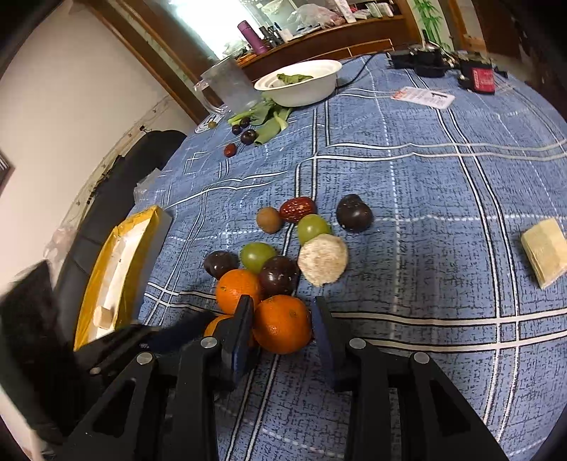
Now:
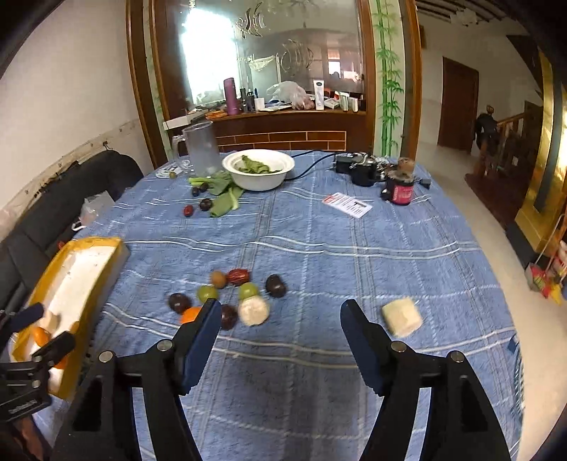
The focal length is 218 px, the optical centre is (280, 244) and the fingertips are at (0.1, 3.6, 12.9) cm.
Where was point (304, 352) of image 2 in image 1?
[409, 327]
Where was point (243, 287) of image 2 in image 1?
[304, 223]
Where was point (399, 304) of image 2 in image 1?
[546, 228]
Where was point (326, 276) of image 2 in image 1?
[428, 189]
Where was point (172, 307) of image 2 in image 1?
[210, 272]
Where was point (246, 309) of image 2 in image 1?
[310, 258]
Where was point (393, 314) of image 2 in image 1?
[539, 247]
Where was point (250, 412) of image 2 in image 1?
[316, 429]
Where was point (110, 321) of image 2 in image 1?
[151, 303]
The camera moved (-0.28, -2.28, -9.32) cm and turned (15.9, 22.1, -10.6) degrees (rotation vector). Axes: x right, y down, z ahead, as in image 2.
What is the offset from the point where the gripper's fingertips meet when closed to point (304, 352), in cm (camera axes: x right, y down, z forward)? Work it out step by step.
In image 1: (409, 327)
Lens distortion: large, but it has little effect on this depth
With the camera's turn undone = (409, 327) rotated by (-15.9, -22.1, 10.6) degrees = (302, 406)
Disparity in y = 406 − 352 = 54 px
Pixels from centre = 406 − 244 = 162 px
Depth = (focal length × move down − pixels from centre × move ahead) / disparity = (218 × (-2.28) − 162 × (-9.32)) / 54 = (-497.04 − (-1509.84)) / 54 = 1012.8 / 54 = 18.8 cm
Right of the camera ≈ 2.3 cm
Down from the camera ≈ 10.3 cm
From the fingertips = (right, down, depth) − fingertips = (2.3, 10.3, 18.8) − (0.1, 3.6, 12.9) = (2.2, 6.7, 5.9) cm
If I closed now, would that point be between the fingertips? no
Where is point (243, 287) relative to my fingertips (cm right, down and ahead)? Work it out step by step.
In image 1: (304, 223)
Lens distortion: small
With the camera's turn undone = (304, 223) rotated by (-15.9, -22.1, 10.6) degrees = (216, 282)
Disparity in x = 216 − 243 = -27 px
Pixels from centre = 216 − 280 = -64 px
Depth = (focal length × move right − pixels from centre × move ahead) / disparity = (218 × (-0.28) − (-64) × (-9.32)) / (-27) = (-61.04 − 596.48) / (-27) = -657.52 / (-27) = 24.4 cm
Right of the camera = (x − centre x) × depth / focal length = (243 − 280) × 24.4 / 218 = -4.1 cm
Down from the camera = (y − centre y) × depth / focal length = (287 − 244) × 24.4 / 218 = 4.8 cm
From the fingertips = (right, down, depth) − fingertips = (-4.1, 4.8, 24.4) − (0.1, 3.6, 12.9) = (-4.2, 1.2, 11.5) cm
If I closed now, would that point be between the fingertips? no
